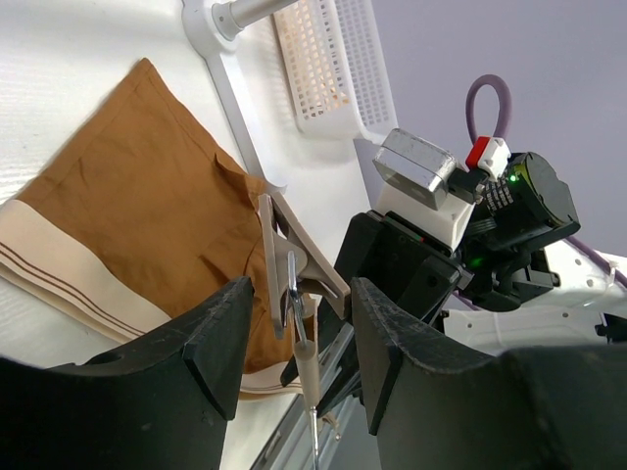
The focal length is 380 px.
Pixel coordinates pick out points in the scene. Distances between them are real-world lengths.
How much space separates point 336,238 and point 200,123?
321mm

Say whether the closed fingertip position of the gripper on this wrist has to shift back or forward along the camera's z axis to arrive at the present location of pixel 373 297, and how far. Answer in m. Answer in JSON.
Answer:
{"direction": "back", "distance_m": 0.034}

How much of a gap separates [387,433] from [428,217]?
0.572 feet

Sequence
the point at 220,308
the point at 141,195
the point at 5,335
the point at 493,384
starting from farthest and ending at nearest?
the point at 141,195, the point at 5,335, the point at 220,308, the point at 493,384

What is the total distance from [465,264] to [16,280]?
0.312m

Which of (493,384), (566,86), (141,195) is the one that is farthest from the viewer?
(566,86)

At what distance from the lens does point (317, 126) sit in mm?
560

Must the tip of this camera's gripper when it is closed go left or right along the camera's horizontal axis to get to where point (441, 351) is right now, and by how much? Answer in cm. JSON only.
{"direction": "right", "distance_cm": 3.0}

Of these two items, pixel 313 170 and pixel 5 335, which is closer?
pixel 5 335

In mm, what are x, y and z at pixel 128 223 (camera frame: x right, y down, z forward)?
(-135, -12, 275)

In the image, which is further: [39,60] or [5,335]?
[39,60]

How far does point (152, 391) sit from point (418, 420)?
0.043 m

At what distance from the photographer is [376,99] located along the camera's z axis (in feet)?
2.381

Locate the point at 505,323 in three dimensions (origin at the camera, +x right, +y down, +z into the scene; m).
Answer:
(0.256, 0.113, 0.517)

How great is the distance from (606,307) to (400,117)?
1.756 feet

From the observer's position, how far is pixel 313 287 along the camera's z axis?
6.74 inches

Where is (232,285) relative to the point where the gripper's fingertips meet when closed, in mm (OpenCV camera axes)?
(-23, -1, -19)

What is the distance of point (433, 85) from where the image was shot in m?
0.760

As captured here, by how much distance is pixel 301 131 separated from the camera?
57.9 cm

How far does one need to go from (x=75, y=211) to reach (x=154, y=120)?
4.36 inches

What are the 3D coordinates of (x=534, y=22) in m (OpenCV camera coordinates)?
(0.385, -0.386, 0.670)

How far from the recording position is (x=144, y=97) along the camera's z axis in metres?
0.310

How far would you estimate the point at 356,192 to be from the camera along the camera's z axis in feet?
2.508

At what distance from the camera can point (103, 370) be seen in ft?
0.196

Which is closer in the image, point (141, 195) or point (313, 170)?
point (141, 195)

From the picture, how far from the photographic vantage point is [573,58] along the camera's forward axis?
26.05 inches

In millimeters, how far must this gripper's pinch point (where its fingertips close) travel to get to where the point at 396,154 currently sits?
100
